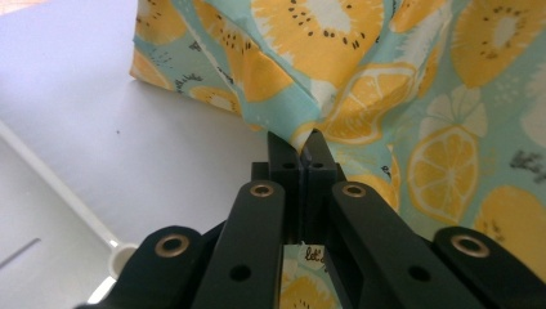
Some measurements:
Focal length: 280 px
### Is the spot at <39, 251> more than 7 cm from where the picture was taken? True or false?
True

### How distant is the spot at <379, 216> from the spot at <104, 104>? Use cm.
20.3

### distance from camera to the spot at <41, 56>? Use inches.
8.0

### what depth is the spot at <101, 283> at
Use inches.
5.8

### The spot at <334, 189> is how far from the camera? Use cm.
7.7

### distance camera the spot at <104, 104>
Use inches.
7.8

